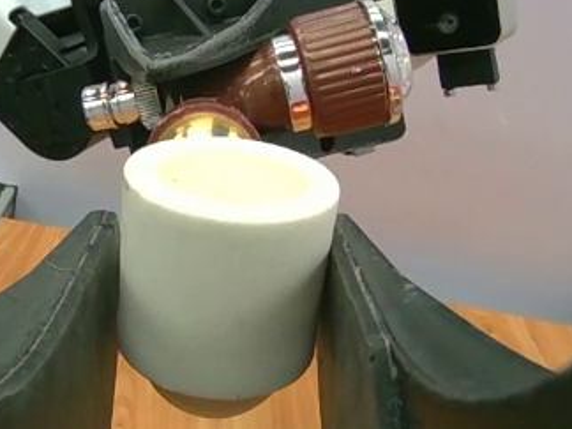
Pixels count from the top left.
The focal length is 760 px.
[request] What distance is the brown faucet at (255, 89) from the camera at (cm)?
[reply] It's about 21.1 cm away.
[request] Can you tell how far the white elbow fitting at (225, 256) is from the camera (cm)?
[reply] Looks like 10.6 cm.
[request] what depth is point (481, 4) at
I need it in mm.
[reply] I'd estimate 286 mm.
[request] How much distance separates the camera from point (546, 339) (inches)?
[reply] 35.3 in or so.
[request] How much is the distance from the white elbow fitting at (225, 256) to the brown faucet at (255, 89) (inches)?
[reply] I get 4.5 in.
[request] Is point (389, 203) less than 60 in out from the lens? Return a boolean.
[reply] True
